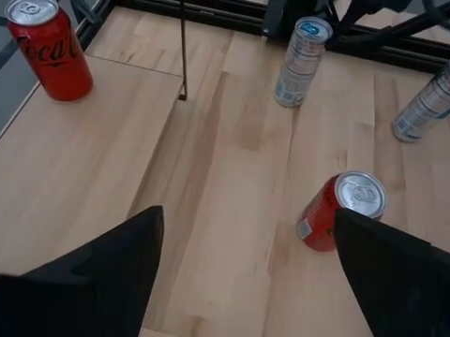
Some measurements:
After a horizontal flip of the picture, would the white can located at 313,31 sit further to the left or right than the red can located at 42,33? Left.
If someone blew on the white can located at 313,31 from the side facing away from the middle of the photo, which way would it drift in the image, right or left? Left.
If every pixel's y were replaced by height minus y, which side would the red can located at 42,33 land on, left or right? Left.
